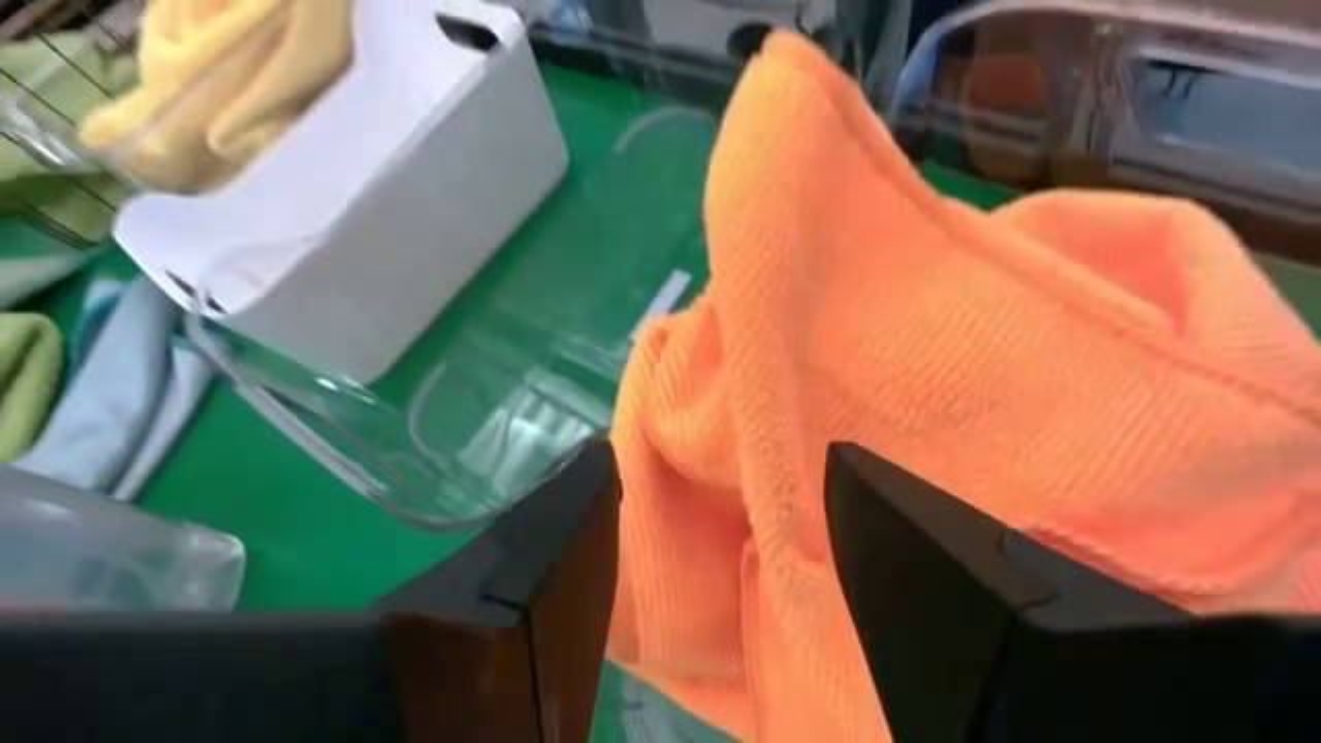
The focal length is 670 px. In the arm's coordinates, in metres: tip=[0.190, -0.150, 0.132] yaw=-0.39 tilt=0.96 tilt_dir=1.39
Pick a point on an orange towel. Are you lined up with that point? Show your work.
Orange towel: pixel (997, 353)
Going straight down, the gripper lands at: (814, 643)
Offset right in the image ≈ 0.052 m
Offset up in the image ≈ 0.030 m
Image right, in the arm's axes = (cos(yaw), sin(yaw)) = (cos(-0.39), sin(-0.39)) = (0.925, -0.380)
Image up, in the arm's axes = (-sin(yaw), cos(yaw)) = (0.380, 0.925)
Move = offset right × image right + offset up × image up = 0.052 × (0.925, -0.380) + 0.030 × (0.380, 0.925) = (0.059, 0.008) m
Goal = tip + move = (0.190, -0.150) + (0.059, 0.008) = (0.249, -0.142) m
Length of the move = √(0.059² + 0.008²) = 0.060 m
Lined up (within 0.02 m)? 0.060 ≥ 0.02, so no
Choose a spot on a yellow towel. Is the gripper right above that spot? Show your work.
Yellow towel: pixel (240, 58)
Going straight down, the gripper lands at: (814, 643)
Offset right in the image ≈ -0.253 m
Offset up in the image ≈ 0.286 m
Image right, in the arm's axes = (cos(yaw), sin(yaw)) = (cos(-0.39), sin(-0.39)) = (0.925, -0.380)
Image up, in the arm's axes = (-sin(yaw), cos(yaw)) = (0.380, 0.925)
Move = offset right × image right + offset up × image up = -0.253 × (0.925, -0.380) + 0.286 × (0.380, 0.925) = (-0.125, 0.361) m
Goal = tip + move = (0.190, -0.150) + (-0.125, 0.361) = (0.065, 0.211) m
Length of the move = √((-0.125)² + 0.361²) = 0.382 m
Lined up (within 0.02 m)? 0.382 ≥ 0.02, so no
